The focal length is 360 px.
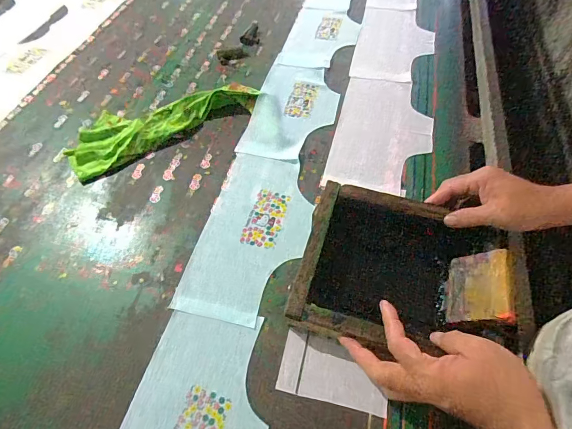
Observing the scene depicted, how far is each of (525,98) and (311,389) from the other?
157.9 centimetres

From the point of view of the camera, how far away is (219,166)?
602 millimetres

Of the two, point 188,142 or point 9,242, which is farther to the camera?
point 188,142

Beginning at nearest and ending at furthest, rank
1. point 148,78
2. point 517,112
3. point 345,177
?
1. point 345,177
2. point 148,78
3. point 517,112

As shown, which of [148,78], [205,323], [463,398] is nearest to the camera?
[463,398]

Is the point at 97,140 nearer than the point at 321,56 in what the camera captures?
Yes

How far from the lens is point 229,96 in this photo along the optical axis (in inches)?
26.50

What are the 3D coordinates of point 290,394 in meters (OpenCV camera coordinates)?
(0.005, 0.202, 0.398)

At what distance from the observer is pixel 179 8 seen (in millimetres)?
922

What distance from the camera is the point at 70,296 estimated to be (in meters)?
0.472

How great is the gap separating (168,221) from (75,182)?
0.606ft

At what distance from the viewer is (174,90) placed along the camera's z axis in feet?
2.399

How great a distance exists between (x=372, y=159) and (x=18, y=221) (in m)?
0.571

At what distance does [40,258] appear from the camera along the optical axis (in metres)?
0.503

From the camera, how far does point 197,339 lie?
0.433 metres

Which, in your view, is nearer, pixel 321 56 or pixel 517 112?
pixel 321 56

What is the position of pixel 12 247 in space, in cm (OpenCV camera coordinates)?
(-39.8, 4.8, 51.6)

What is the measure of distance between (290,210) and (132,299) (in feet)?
0.829

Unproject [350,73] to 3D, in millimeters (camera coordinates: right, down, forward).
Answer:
(135, -295, 739)

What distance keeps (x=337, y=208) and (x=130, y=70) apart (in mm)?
574

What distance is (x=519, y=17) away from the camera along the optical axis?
1.680 m

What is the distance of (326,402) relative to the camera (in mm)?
394

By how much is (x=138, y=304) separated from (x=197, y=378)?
0.421 ft
